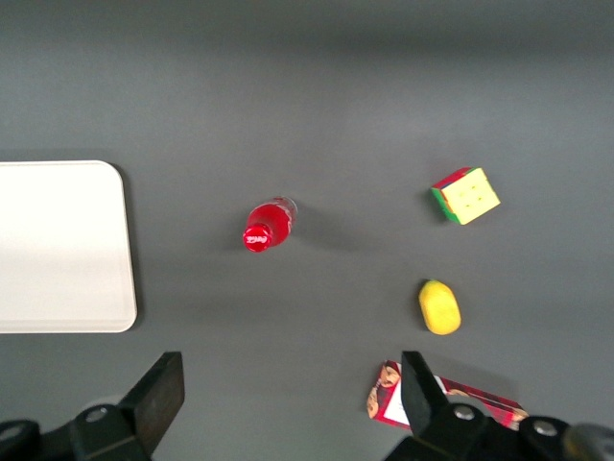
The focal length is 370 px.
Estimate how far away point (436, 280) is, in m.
0.564
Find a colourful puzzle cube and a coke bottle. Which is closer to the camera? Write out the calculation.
Colourful puzzle cube: pixel (465, 196), depth ~ 48.4 cm
Coke bottle: pixel (271, 220), depth ~ 40.9 cm
Compare the depths: 40.9 < 48.4
Answer: coke bottle
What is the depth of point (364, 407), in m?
0.606
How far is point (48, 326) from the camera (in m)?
0.584
